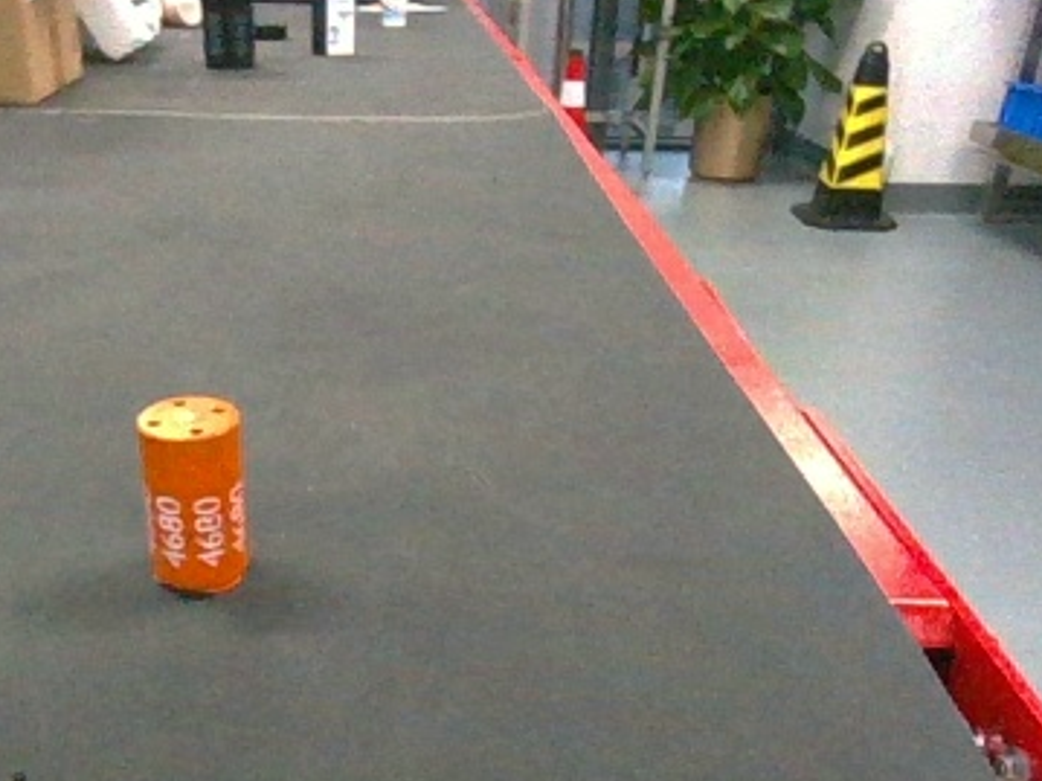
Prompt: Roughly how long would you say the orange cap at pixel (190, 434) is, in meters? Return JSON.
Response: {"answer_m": 0.089}

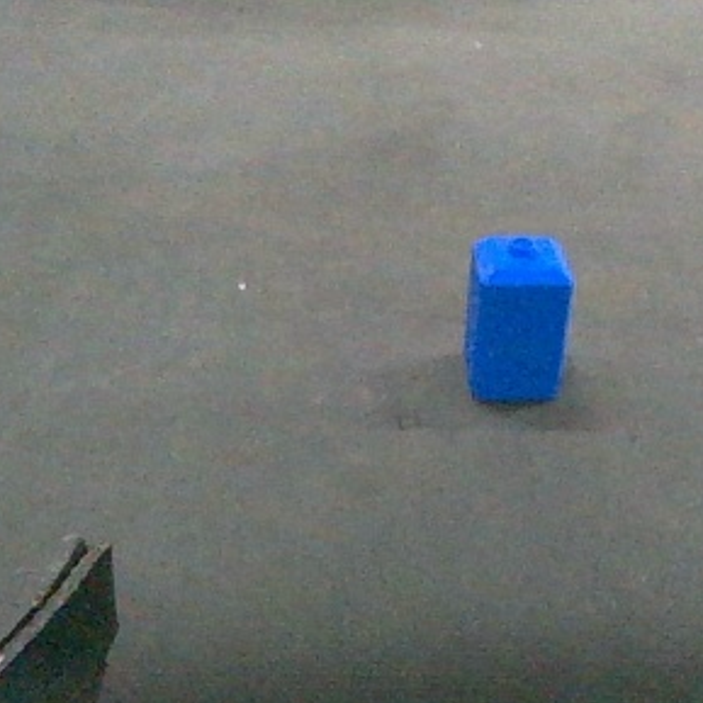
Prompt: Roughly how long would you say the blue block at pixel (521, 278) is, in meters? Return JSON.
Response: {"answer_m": 0.086}

